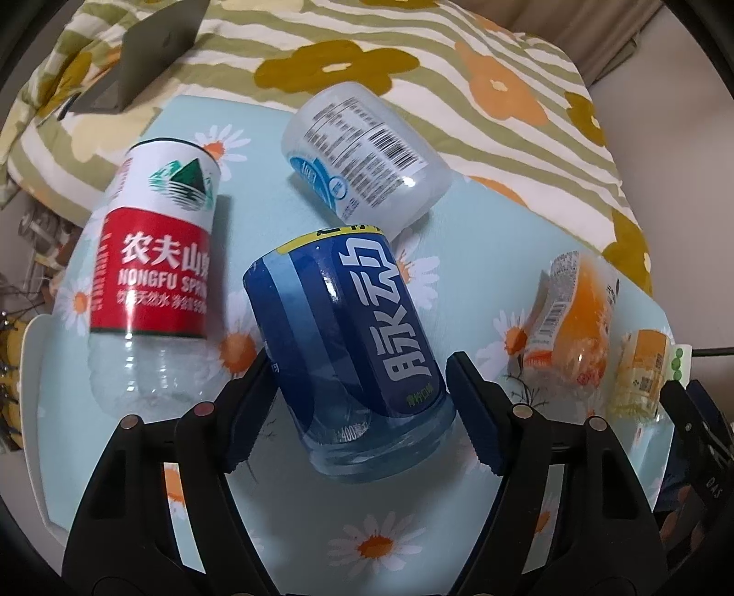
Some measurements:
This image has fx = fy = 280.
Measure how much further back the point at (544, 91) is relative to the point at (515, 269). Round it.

~0.39 m

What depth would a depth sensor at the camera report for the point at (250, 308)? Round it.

~0.15 m

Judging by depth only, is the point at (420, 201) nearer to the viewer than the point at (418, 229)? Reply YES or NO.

YES

